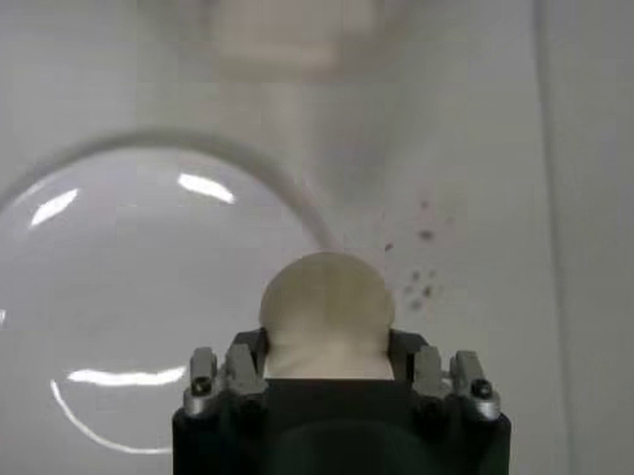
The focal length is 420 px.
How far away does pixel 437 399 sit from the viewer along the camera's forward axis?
0.493ft

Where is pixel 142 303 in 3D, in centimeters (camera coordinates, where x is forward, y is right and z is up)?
(37.4, -15.7, -6.0)

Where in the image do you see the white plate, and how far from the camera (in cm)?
[107, 310], 36.7 cm

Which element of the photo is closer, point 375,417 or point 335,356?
point 375,417

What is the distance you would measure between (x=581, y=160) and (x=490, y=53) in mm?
156

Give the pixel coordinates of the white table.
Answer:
[625, 231]

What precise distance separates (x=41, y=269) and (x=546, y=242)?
0.50m

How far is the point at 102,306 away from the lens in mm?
367

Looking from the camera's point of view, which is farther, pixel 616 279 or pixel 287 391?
pixel 616 279

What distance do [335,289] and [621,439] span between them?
45.6cm

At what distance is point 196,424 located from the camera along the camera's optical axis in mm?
140

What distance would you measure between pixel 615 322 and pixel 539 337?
95 mm

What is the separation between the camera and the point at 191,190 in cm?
37.3

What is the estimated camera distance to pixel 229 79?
40.0 cm

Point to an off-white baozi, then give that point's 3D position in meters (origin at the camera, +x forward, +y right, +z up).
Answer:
(326, 310), at (0.220, 0.004, -0.038)

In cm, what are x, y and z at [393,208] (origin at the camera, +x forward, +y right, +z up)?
(43.0, 7.6, 2.9)

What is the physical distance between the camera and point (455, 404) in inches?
6.21

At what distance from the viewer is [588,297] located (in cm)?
46.9

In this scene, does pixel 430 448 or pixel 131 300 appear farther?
pixel 131 300

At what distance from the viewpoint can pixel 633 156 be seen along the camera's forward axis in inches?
19.12
